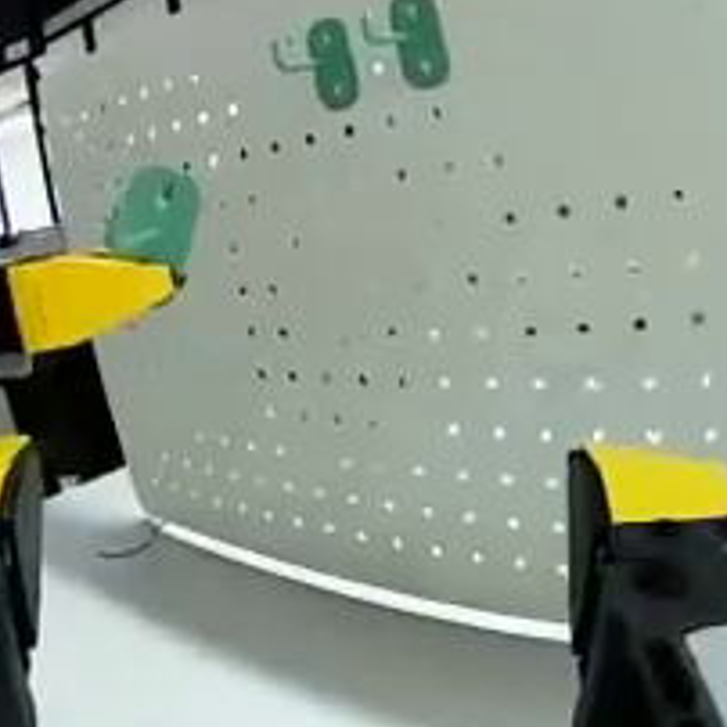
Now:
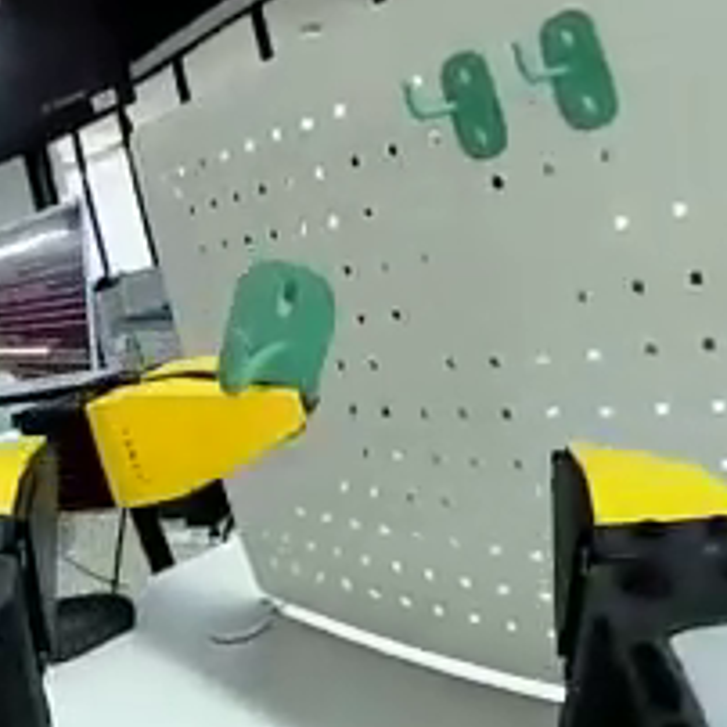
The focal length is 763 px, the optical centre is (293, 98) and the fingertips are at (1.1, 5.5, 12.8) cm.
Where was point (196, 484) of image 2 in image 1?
[80, 336]
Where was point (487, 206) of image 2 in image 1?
[345, 153]
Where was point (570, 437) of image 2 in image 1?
[443, 368]
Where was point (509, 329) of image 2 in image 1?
[378, 271]
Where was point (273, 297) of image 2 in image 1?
[153, 195]
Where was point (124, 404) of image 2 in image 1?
[38, 270]
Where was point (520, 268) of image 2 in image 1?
[381, 215]
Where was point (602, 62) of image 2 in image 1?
[439, 32]
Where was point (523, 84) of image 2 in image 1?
[368, 46]
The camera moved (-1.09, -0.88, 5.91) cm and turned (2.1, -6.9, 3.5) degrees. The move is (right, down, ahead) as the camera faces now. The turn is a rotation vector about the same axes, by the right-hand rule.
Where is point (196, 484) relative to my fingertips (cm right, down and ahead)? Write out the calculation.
In image 1: (80, 336)
Lens distortion: too large to triangulate
Depth by eye ≈ 15.8 cm
Right of the camera ≈ -2.2 cm
Down from the camera ≈ 8.9 cm
Offset = (right, down, depth) − fingertips = (-2.2, 8.9, 15.8) − (1.1, 5.5, 12.8) = (-3.3, 3.4, 3.0) cm
Between the fingers? no
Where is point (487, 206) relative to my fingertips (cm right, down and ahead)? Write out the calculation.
In image 1: (345, 153)
Lens distortion: too large to triangulate
Depth by eye ≈ 31.1 cm
Right of the camera ≈ 8.2 cm
Down from the camera ≈ 4.6 cm
Offset = (right, down, depth) − fingertips = (8.2, 4.6, 31.1) − (1.1, 5.5, 12.8) = (7.1, -0.9, 18.3) cm
Between the fingers? no
